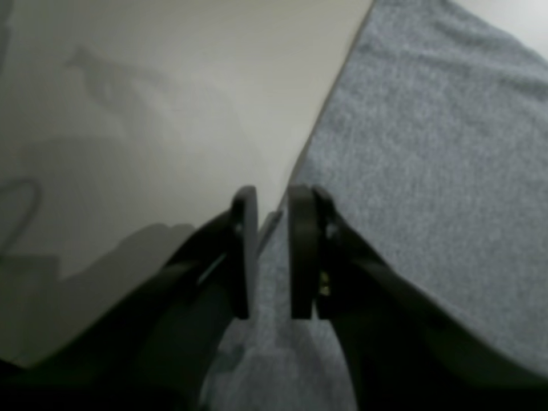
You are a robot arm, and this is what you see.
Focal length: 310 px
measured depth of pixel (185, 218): 207 millimetres.
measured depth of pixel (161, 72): 211 millimetres.
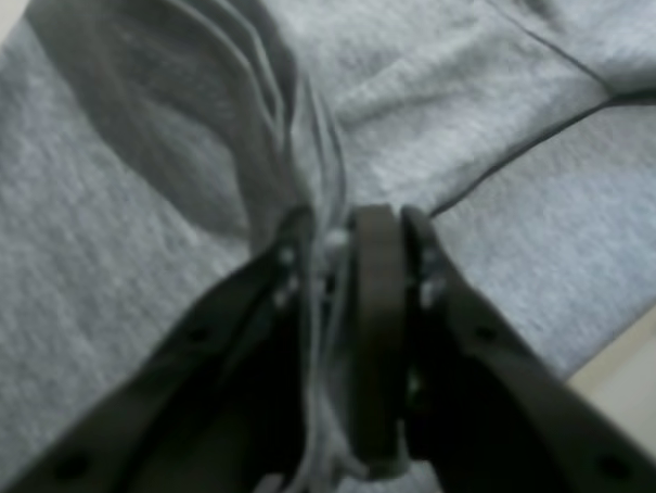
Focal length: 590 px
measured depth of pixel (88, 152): 170 millimetres.
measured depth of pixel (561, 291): 203 millimetres.
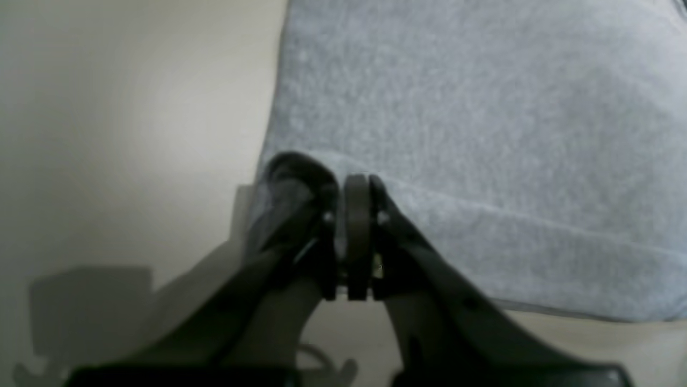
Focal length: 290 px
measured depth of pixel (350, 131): 180 millimetres.
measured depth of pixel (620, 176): 236 millimetres.
